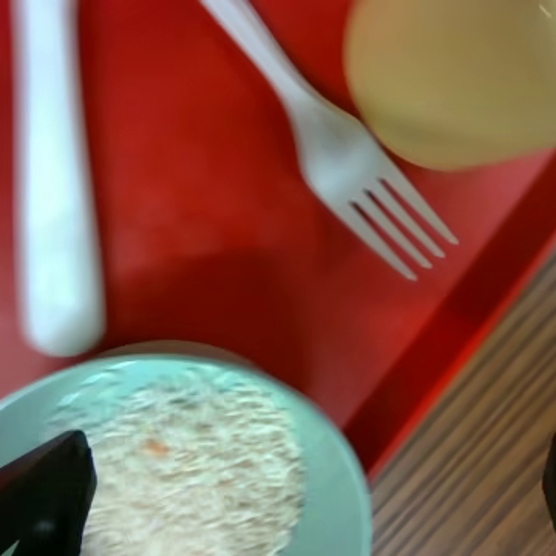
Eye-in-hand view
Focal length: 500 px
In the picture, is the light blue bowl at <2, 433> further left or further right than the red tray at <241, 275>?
left
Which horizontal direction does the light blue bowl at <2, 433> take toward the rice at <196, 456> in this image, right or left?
right
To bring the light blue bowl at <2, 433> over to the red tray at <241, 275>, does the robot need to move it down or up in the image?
up
